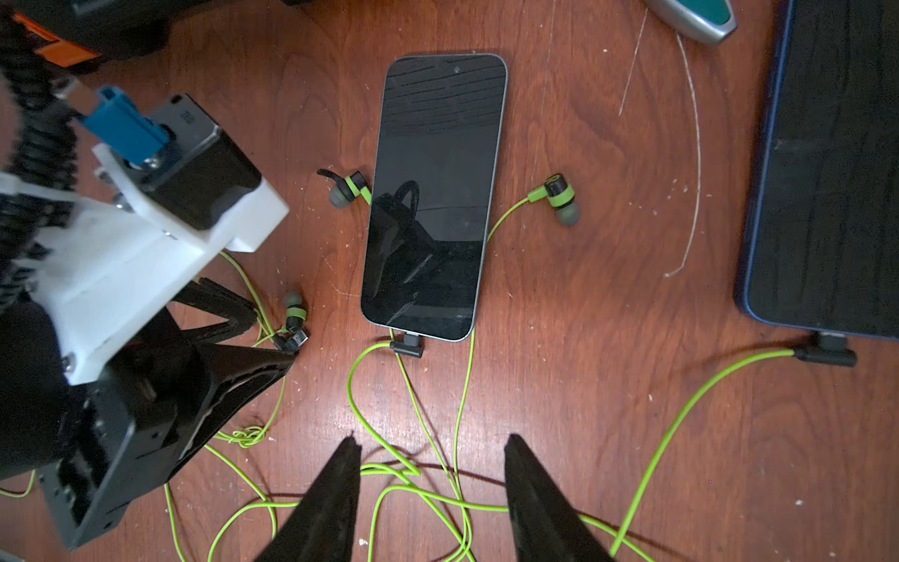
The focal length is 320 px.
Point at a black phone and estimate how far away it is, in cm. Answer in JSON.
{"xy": [445, 92], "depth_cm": 17.6}
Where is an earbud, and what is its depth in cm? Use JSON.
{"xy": [557, 190], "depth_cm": 15.7}
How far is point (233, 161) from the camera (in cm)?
10.8
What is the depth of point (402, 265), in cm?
18.4
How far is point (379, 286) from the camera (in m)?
0.188
